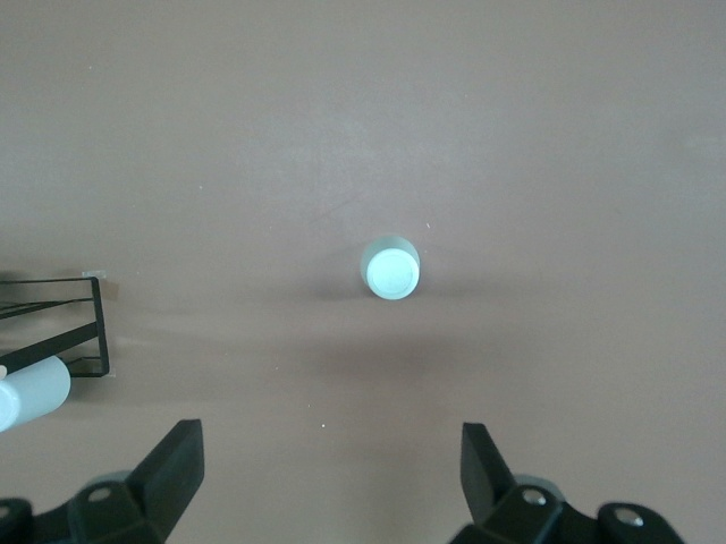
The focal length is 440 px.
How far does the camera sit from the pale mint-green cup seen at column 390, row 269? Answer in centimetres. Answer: 46.9 cm.
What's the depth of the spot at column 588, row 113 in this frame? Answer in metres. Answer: 0.524 m.
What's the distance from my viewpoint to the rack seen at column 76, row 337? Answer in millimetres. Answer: 512 mm.
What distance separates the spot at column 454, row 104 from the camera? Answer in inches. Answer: 20.7 in.
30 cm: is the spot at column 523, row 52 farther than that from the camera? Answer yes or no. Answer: Yes.
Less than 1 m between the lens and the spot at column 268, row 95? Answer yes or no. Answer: Yes.
